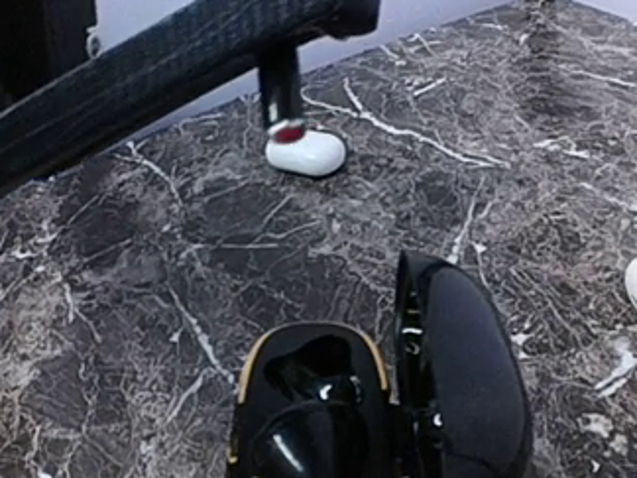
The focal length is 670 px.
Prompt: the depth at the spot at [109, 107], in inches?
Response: About 3.6in.

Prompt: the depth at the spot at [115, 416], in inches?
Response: About 13.7in.

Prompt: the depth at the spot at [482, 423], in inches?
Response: About 3.0in.

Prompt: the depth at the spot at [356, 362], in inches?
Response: About 4.0in.

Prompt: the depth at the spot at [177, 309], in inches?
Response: About 16.3in.

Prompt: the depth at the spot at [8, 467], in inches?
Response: About 13.0in.

